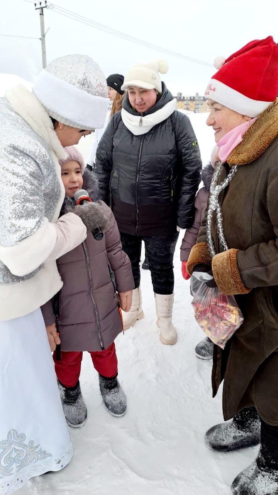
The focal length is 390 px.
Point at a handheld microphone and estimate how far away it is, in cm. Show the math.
Position in the image: (82, 200)
Endpoints: (78, 189), (100, 240)
Apparent span = sqrt((100 - 78)^2 + (240 - 189)^2) = 56 px
Physical span: about 21.3 cm
Depth = focal length * physical span / apparent span = 390 * 21.3 / 56 = 148.3 cm
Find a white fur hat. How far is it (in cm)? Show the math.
Position in the image: (74, 91)
Endpoints: (49, 64), (103, 126)
Apparent span = sqrt((103 - 49)^2 + (126 - 64)^2) = 82 px
Physical span: about 26.1 cm
Depth = focal length * physical span / apparent span = 390 * 26.1 / 82 = 124.1 cm
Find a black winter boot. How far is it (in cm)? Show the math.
Position in the image: (235, 432)
Endpoints: (207, 445), (260, 420)
Apparent span = sqrt((260 - 207)^2 + (445 - 420)^2) = 59 px
Physical span: about 25.1 cm
Depth = focal length * physical span / apparent span = 390 * 25.1 / 59 = 165.9 cm
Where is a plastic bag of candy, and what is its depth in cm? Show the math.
Position in the image: (214, 310)
Endpoints: (193, 272), (230, 338)
Apparent span = sqrt((230 - 193)^2 + (338 - 272)^2) = 76 px
Physical span: about 27.3 cm
Depth = focal length * physical span / apparent span = 390 * 27.3 / 76 = 140.1 cm
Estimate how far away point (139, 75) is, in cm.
199.0
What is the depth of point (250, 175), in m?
1.221
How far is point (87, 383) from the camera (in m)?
2.049
